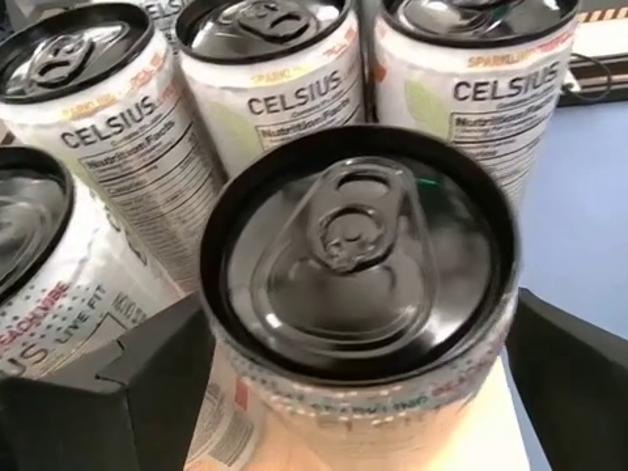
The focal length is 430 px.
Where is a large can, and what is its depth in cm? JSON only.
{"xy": [359, 247], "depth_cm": 8.4}
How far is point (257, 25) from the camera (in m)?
0.124
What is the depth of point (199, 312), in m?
0.090
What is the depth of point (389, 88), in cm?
12.5
